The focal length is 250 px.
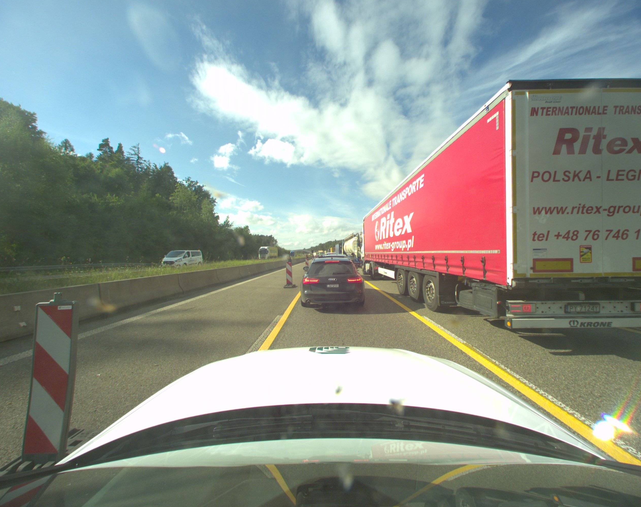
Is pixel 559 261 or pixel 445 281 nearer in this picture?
pixel 559 261

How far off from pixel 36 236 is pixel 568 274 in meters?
39.7

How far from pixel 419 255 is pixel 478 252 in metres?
2.59

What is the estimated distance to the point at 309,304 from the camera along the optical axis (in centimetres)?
653

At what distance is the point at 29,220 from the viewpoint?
73.0ft

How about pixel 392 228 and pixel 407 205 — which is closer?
pixel 407 205

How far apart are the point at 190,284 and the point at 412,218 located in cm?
967

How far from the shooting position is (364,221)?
54.6ft

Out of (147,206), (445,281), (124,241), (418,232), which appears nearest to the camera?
(445,281)

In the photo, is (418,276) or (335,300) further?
(418,276)

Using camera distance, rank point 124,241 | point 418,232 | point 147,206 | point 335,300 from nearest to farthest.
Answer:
point 335,300 < point 418,232 < point 124,241 < point 147,206

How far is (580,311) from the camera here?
360 cm

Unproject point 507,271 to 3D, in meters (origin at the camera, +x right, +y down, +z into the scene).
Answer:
(2.97, 0.29, 3.85)

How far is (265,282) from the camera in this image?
13960 mm

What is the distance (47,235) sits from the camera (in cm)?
2880

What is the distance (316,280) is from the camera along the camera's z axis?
6577mm

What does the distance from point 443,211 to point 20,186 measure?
117 feet

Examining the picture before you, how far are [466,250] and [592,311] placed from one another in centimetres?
189

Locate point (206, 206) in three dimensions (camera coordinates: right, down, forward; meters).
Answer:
(-26.48, -10.86, 58.40)

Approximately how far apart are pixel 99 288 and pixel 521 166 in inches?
382

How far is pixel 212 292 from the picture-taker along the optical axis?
34.3ft

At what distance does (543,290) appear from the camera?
16.7 feet

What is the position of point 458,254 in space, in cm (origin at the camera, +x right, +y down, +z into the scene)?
(276, 1, 486)
